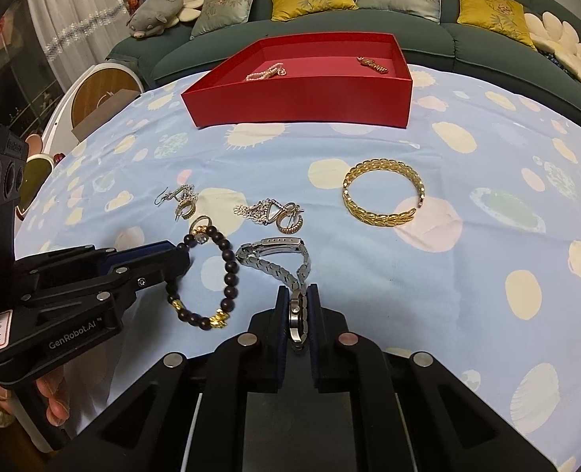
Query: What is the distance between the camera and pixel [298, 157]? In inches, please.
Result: Somewhere near 7.6 in.
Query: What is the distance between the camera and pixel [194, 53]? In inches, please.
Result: Somewhere near 33.0 in.
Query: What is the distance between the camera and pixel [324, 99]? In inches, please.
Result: Somewhere near 7.6 in.
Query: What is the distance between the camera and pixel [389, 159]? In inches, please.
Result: Somewhere near 6.8 in.
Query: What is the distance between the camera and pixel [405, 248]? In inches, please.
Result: Somewhere near 5.2 in.
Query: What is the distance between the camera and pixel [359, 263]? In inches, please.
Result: Somewhere near 5.3 in.
